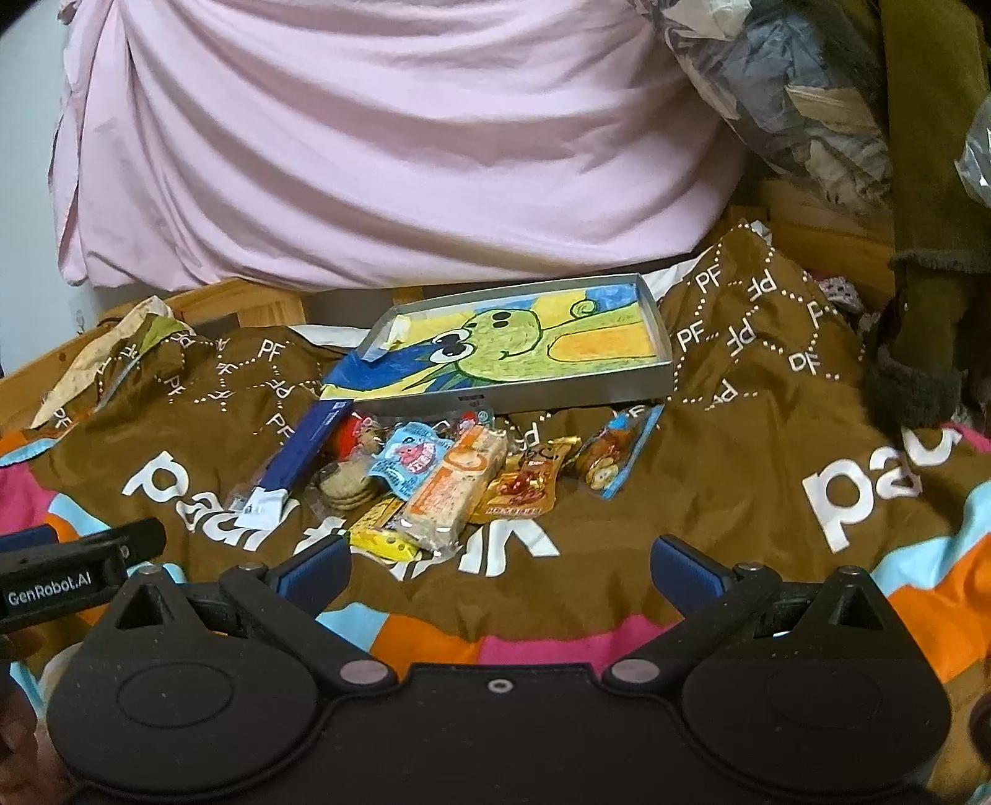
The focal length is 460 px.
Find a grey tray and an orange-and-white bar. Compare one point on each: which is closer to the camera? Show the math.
Grey tray: at (657, 372), depth ≈ 37.9 cm
Orange-and-white bar: at (456, 490), depth ≈ 30.9 cm
Compare the depths: 30.9 < 37.9
Closer: orange-and-white bar
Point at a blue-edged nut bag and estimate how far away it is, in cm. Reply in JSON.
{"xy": [617, 459], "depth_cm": 30.7}
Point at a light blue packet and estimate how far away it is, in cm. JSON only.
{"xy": [412, 462], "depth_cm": 36.5}
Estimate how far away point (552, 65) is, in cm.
52.5
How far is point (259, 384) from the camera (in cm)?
51.1
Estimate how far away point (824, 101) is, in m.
0.27
